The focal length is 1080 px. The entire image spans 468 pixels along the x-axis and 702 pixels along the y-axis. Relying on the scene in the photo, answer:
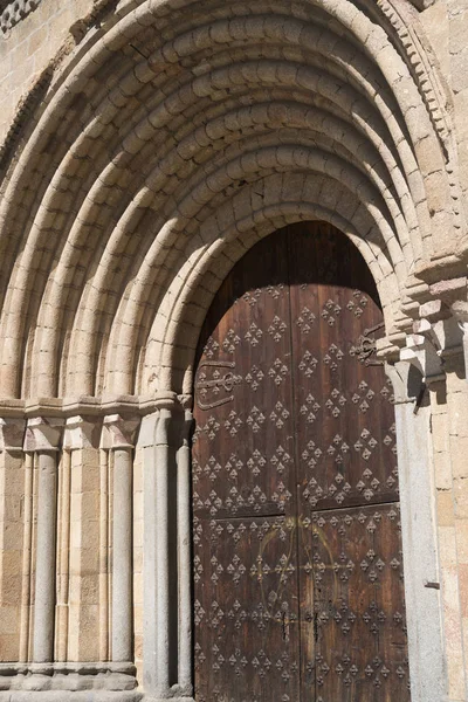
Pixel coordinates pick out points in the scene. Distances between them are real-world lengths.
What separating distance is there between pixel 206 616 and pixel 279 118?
334 cm

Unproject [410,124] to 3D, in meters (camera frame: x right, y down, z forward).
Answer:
(0.83, -1.06, 5.07)

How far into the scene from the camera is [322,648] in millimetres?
6605

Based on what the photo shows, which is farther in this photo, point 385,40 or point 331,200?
point 331,200

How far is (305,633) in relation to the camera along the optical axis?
6699 mm

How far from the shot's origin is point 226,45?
6734mm

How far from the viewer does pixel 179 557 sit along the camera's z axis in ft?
24.4

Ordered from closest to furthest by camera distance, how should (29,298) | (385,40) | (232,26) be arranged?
(385,40) < (232,26) < (29,298)

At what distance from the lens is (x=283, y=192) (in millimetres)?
7156

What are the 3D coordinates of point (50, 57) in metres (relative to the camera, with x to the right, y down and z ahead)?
(-1.27, -2.03, 7.46)

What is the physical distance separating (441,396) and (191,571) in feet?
9.31

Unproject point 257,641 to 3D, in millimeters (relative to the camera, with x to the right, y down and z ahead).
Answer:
(155, 1883, 6988)

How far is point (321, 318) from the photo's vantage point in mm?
7047

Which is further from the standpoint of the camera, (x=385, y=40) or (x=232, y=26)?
(x=232, y=26)

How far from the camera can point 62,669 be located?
24.0 feet

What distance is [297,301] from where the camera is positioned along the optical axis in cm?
721

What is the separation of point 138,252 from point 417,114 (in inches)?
124

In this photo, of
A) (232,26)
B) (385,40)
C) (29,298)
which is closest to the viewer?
(385,40)

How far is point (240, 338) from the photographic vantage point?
24.8 feet

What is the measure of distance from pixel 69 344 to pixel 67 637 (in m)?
2.07

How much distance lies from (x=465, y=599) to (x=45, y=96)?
462cm

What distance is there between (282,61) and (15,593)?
13.3ft
